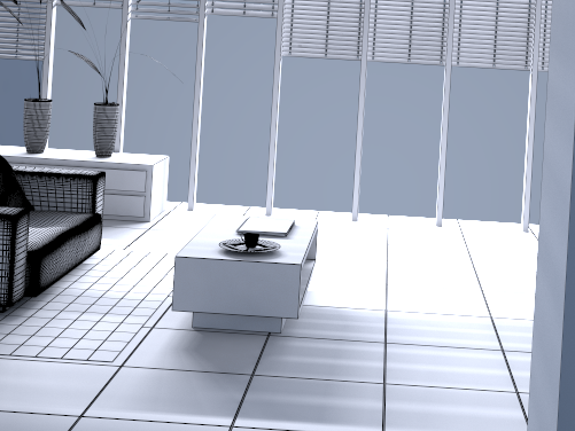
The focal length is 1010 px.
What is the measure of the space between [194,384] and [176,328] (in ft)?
2.70

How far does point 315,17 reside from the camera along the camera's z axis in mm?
8453

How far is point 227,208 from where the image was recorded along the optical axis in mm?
8930

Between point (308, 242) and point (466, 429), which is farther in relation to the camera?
point (308, 242)

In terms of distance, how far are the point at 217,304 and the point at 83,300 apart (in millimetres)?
948

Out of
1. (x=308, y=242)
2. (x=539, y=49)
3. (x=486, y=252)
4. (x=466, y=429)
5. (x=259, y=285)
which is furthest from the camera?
(x=539, y=49)

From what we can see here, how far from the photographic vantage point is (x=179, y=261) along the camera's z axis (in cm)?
537

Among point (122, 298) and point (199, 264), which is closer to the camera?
point (199, 264)

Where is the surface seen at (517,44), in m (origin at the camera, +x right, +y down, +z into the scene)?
(1.93, -1.42, 8.32)

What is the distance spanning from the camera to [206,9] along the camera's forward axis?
8447mm

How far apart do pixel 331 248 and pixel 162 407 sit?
10.7ft

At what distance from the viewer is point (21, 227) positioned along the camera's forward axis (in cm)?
551

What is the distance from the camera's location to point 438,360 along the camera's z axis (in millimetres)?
5152

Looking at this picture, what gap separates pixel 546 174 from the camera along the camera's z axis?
219 centimetres

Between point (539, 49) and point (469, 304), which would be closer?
point (469, 304)

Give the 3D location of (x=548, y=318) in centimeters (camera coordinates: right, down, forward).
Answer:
(54, 21, 212)

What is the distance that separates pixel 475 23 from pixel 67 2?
349 centimetres

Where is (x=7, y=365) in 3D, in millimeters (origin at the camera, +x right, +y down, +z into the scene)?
(-1250, 650, 4883)

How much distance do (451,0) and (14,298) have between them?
440 cm

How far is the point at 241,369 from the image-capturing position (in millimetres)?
4927

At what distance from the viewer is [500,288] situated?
6.59m

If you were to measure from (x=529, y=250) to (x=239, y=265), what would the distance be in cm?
319

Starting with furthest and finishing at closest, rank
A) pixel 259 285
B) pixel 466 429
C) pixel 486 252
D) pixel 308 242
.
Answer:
pixel 486 252 → pixel 308 242 → pixel 259 285 → pixel 466 429
